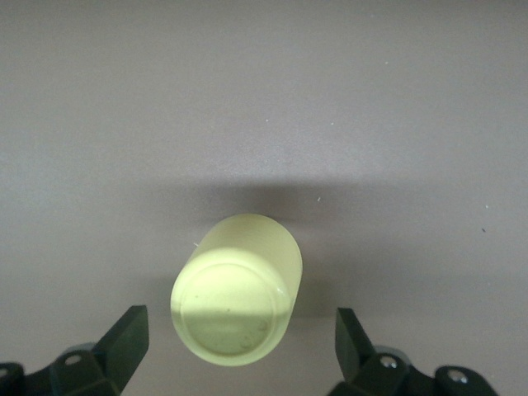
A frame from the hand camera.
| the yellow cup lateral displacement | 0.003 m left |
